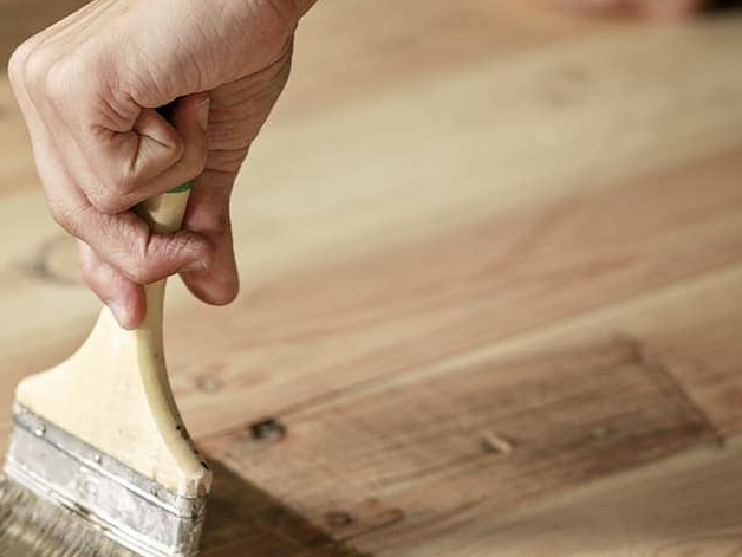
Input: Need the metal ferrule's length.
Output: Roughly 7.1cm at its longest.
Input: what depth is the metal ferrule at
Output: About 83.6cm from the camera.
Input: How far does the wooden brush handle at (127, 386) lie from the point of view of this shot?
Output: About 83.4cm from the camera.
Input: I'd like to know the distance between the paintbrush at (78, 500) and the wooden brush handle at (127, 386).
Output: Around 4.4cm.
